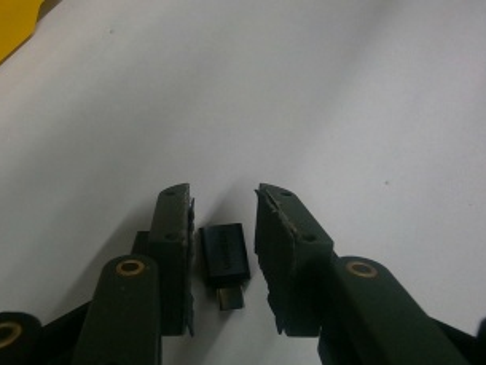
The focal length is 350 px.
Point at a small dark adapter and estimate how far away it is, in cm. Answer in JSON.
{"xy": [223, 244], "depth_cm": 11.1}
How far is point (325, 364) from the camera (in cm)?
7.0
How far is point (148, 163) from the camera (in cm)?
12.9
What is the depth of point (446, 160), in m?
0.138
